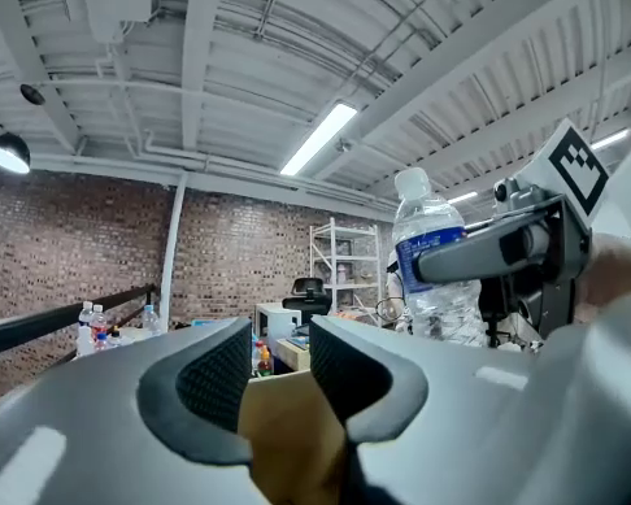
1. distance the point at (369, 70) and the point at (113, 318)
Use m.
4.01
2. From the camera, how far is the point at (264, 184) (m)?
2.99
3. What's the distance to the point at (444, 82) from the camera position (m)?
1.16
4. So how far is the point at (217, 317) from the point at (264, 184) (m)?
2.15
